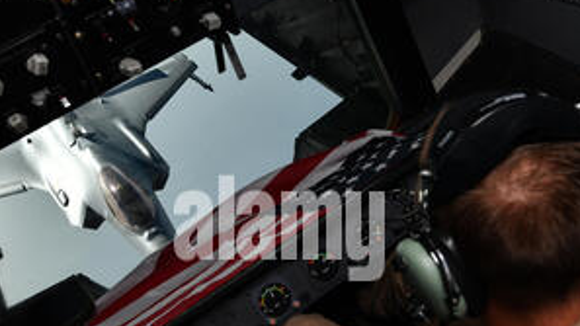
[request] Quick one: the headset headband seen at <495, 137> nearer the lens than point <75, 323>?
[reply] yes
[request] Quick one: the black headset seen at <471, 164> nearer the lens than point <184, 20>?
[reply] yes
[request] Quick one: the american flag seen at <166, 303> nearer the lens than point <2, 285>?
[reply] yes
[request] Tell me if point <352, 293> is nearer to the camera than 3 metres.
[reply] yes
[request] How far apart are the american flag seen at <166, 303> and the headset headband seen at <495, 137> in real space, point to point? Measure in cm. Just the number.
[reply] 52.4
